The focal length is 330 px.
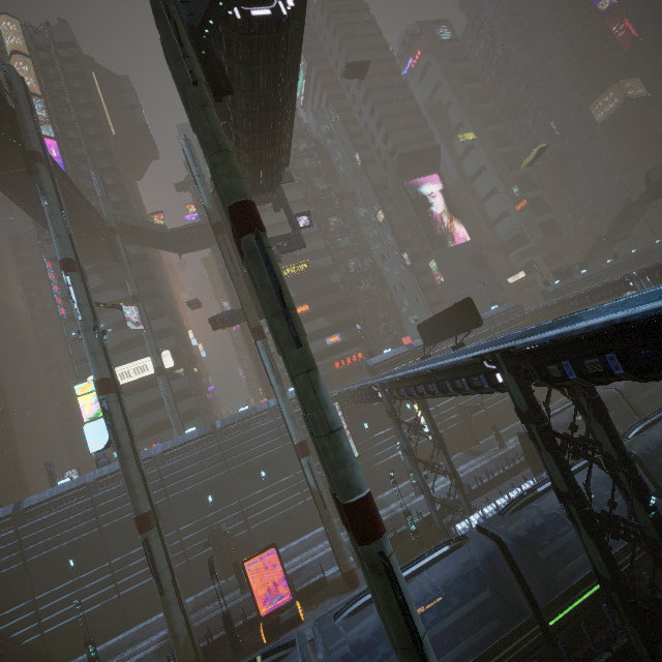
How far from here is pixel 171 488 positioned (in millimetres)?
32250

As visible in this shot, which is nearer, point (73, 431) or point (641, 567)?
point (641, 567)

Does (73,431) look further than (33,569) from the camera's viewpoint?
Yes

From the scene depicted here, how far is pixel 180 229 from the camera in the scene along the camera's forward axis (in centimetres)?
4322

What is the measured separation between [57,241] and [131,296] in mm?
15552

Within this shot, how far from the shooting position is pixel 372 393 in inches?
1085

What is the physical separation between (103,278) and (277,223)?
25949 mm

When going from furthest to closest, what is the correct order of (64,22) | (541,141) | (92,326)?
(541,141) > (64,22) > (92,326)

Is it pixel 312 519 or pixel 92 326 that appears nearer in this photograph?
pixel 92 326

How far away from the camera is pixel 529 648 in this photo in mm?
12508

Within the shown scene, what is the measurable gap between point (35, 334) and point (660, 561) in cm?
9147

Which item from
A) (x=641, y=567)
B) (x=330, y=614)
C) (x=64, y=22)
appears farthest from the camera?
(x=64, y=22)

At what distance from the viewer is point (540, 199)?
243 ft

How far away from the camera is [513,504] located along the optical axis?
49.2 feet

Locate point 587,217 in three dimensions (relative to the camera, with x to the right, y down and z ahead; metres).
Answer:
(60.62, -26.82, 78.38)

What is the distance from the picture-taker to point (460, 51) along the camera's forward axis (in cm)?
7994

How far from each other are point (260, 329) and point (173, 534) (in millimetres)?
22657

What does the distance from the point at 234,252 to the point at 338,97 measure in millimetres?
56841

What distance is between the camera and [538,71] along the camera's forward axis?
3127 inches

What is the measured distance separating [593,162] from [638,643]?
95219 mm

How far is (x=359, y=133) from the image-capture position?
65062mm

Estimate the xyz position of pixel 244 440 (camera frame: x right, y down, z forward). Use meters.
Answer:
(-9.02, 11.39, 34.56)

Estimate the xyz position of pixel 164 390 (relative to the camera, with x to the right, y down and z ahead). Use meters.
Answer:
(-18.34, 6.57, 36.56)
